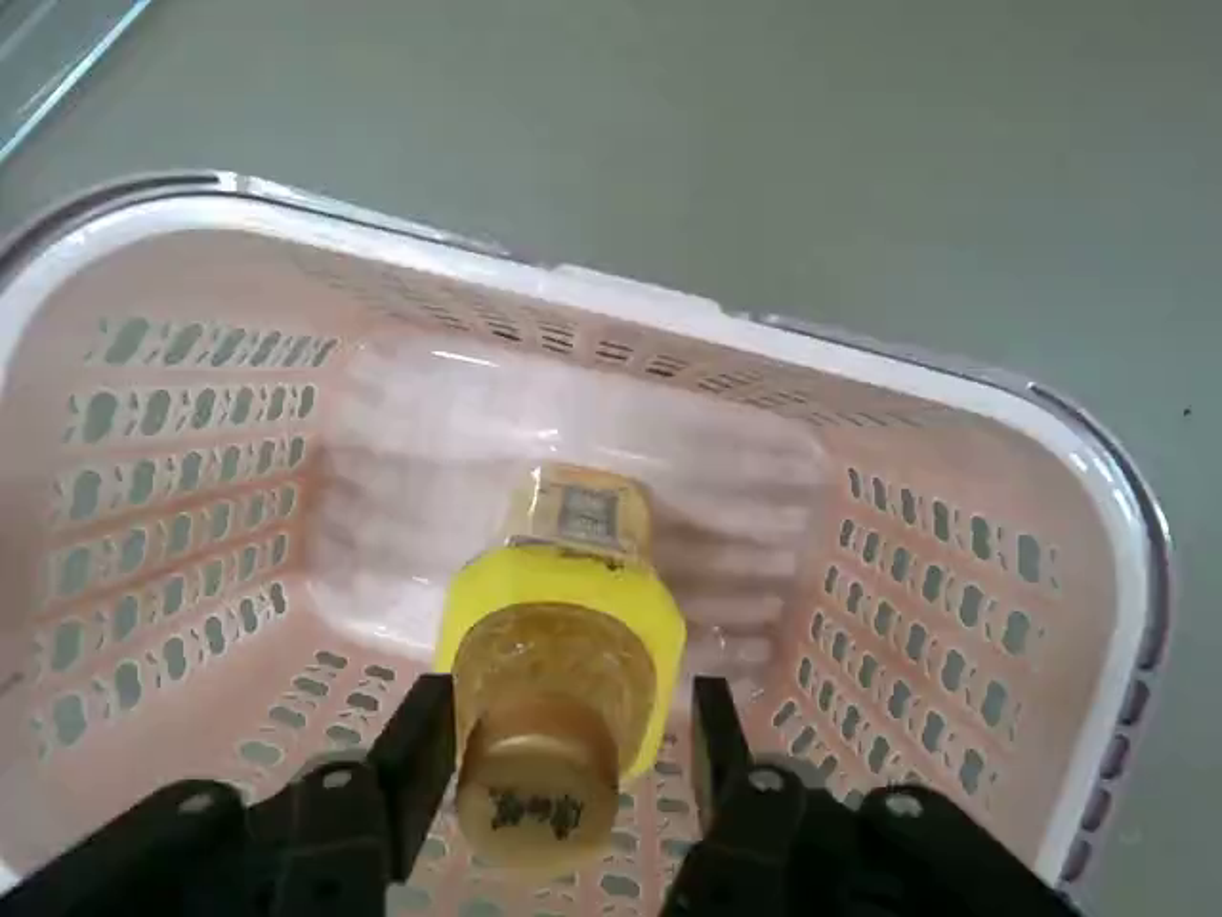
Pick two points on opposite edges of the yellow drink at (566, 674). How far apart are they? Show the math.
Real size ≈ 5.8 cm
Edges: (436, 650), (673, 694)
Size in the image = √((673 - 436)² + (694 - 650)²) = 241 px
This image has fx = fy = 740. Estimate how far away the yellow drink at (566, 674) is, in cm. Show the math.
Distance from the camera = focal length · real size / size in the image = 740 · 5.8 / 241 = 17.8 cm
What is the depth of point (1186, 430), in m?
0.36
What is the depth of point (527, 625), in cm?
16.7
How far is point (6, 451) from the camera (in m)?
0.17
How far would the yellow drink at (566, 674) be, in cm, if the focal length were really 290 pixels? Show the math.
Distance from the camera = focal length · real size / size in the image = 290 · 5.8 / 241 = 7.0 cm
